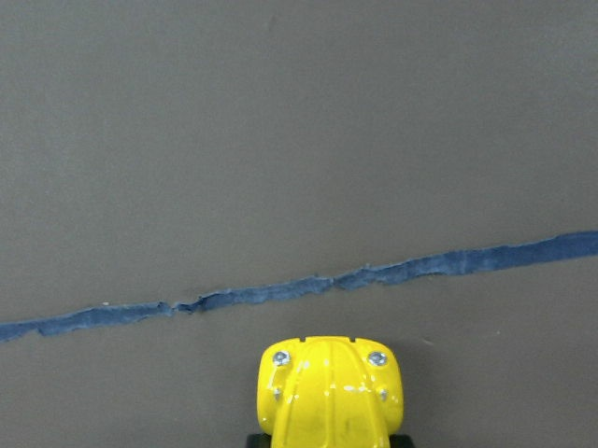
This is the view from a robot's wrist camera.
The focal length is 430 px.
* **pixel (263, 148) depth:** 0.177 metres
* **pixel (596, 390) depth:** 0.166 metres
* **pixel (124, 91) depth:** 0.181 metres
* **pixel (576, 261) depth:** 0.168 metres
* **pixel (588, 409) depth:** 0.166 metres
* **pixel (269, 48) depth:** 0.177 metres
